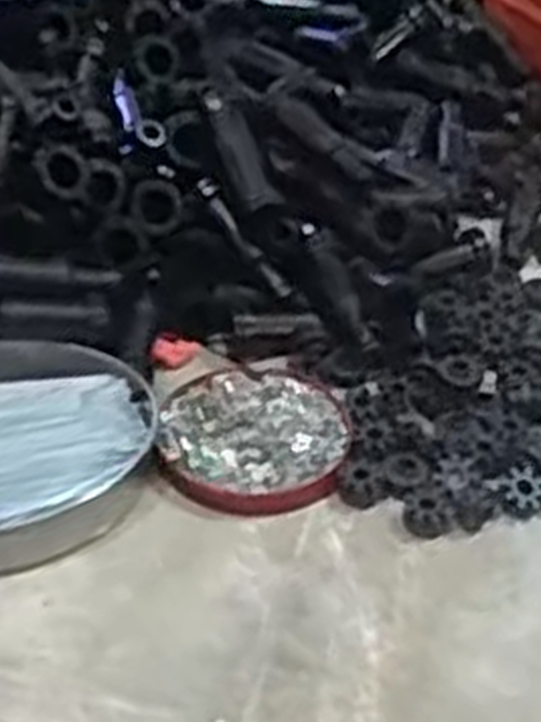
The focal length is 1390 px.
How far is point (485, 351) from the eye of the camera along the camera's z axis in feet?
2.05

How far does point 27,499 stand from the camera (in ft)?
1.78

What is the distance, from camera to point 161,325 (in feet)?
2.05

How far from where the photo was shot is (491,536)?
551 mm

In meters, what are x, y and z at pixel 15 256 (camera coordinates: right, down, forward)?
(-0.111, -0.044, 0.623)

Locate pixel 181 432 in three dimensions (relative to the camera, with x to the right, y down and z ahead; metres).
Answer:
(-0.037, 0.030, 0.580)

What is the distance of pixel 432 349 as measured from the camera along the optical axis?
617 mm

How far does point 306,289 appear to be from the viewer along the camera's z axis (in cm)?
63.6

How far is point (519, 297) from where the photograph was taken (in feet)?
2.19

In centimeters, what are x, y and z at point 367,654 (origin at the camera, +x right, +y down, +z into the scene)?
(3.6, 10.8, 50.1)

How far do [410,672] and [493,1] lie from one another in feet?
1.57

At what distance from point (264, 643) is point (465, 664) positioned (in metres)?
0.07

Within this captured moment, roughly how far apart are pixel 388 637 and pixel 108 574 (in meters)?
0.11

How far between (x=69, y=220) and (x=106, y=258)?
0.04m

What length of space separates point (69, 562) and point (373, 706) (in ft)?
0.44

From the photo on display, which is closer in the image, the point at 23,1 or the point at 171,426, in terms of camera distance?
the point at 171,426

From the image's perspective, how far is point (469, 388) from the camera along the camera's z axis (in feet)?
1.99

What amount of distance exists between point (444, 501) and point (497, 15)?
1.281ft

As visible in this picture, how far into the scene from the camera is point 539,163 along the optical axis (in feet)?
2.51
